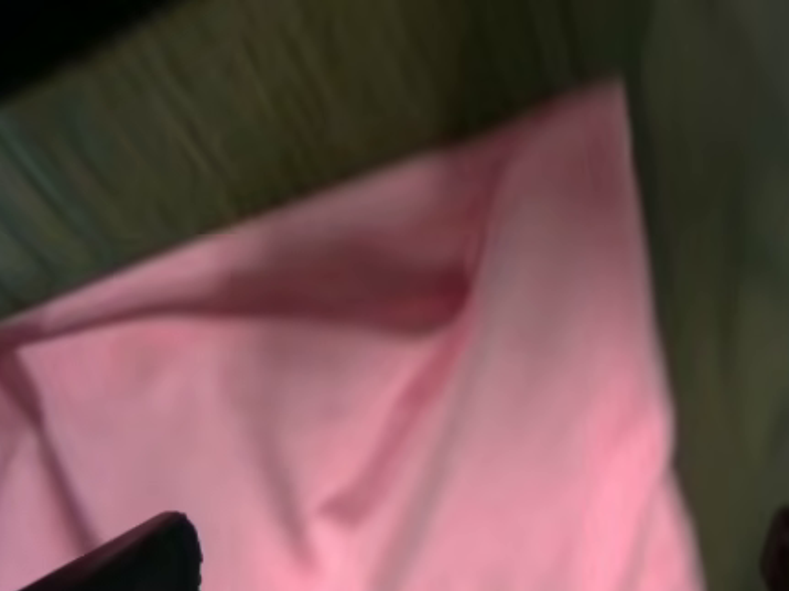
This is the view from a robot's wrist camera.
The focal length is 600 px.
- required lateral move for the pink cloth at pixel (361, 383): Left.
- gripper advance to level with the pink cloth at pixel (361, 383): 77 mm.
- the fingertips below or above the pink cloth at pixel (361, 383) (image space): Below.
